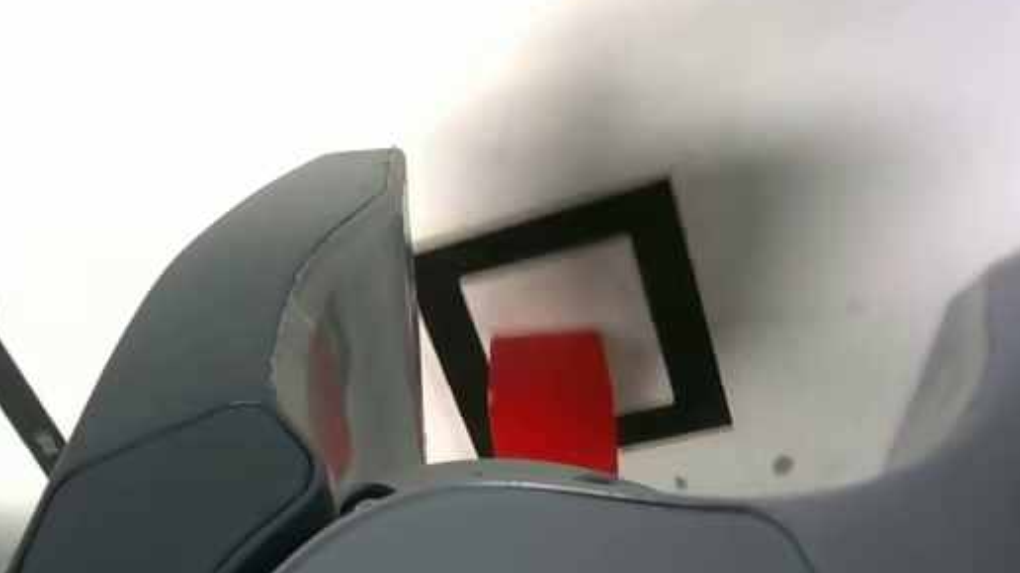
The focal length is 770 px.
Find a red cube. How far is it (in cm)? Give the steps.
Location: (554, 398)
Edge pixels: (488, 405), (613, 400)
Span in pixels = √((613 − 488)² + (405 − 400)²) = 125 px
Physical span ≈ 4.0 cm
Depth = focal length × physical span / span in pixels = 770 × 4.0 / 125 = 24.6 cm
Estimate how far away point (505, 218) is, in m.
0.268
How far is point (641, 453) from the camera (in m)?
0.300
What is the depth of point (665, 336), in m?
0.279
